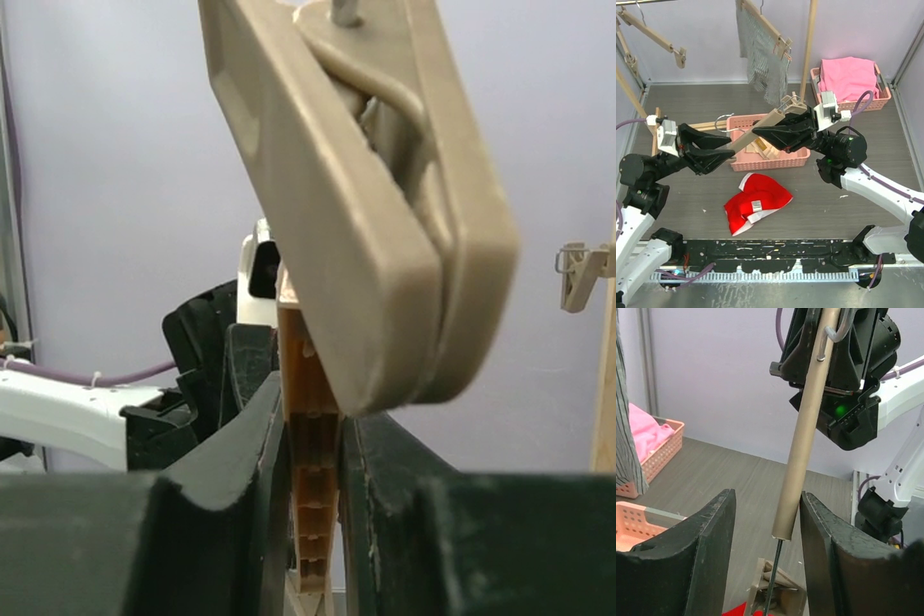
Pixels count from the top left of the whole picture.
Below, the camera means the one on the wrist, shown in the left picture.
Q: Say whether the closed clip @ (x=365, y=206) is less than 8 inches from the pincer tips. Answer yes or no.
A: yes
